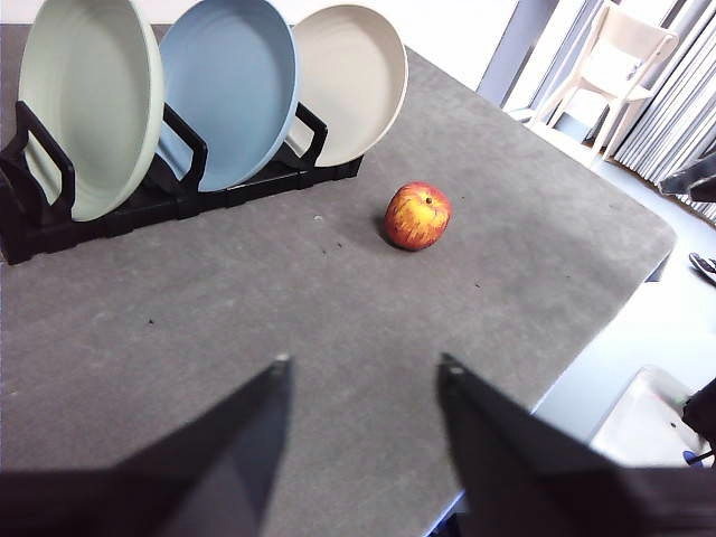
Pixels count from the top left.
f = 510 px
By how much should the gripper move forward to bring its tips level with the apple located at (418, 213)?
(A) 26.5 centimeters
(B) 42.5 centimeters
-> (B)
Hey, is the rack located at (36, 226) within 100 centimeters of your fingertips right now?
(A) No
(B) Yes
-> (B)
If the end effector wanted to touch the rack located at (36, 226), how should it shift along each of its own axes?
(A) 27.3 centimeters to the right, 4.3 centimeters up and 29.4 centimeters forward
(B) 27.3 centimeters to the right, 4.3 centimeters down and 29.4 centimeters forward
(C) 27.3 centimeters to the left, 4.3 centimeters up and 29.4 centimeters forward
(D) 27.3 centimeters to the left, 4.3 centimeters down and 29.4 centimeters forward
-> (D)
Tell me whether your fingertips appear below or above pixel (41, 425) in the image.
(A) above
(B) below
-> (A)
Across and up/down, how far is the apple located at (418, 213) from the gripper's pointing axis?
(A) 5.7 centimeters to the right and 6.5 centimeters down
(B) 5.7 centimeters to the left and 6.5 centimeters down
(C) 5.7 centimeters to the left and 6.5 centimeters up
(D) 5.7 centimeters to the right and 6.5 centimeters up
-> (A)
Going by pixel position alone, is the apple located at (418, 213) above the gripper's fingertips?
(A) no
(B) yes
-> (B)
